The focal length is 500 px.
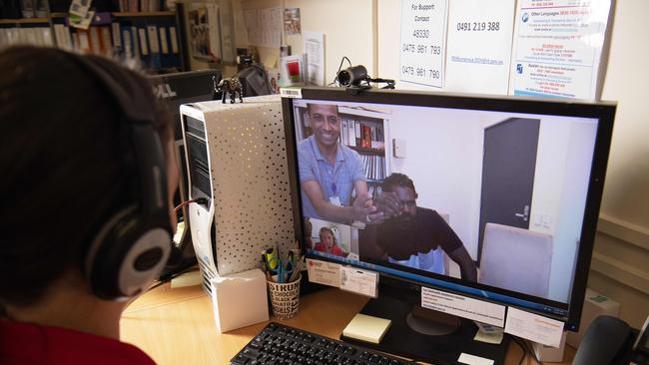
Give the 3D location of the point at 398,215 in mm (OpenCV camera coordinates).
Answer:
(136, 61, 921)

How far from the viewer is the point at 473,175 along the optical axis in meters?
0.82

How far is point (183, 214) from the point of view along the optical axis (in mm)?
1274

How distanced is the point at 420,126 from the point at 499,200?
18 centimetres

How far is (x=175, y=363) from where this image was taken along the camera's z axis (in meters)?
0.95

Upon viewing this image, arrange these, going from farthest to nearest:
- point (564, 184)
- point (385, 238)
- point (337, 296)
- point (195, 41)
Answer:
point (195, 41), point (337, 296), point (385, 238), point (564, 184)

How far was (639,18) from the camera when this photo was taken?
818mm

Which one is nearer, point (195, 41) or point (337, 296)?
point (337, 296)

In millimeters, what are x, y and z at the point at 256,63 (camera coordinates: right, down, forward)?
(-282, -491, 2078)

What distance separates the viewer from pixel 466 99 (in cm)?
78

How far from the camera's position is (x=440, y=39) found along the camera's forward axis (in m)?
1.24

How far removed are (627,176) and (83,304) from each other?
864 mm

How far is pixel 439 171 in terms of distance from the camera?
0.85 metres

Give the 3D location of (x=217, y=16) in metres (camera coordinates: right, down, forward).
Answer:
(-0.54, -0.84, 2.54)

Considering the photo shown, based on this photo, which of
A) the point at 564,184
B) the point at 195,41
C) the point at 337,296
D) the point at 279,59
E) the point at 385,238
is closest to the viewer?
the point at 564,184

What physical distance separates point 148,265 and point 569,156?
588 millimetres

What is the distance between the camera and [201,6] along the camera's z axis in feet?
9.20

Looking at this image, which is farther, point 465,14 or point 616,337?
point 465,14

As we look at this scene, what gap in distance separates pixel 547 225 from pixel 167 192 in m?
0.57

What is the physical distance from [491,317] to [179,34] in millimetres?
3207

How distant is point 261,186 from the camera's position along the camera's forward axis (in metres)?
1.08

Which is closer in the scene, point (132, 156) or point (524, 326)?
point (132, 156)

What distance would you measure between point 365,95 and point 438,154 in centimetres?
16
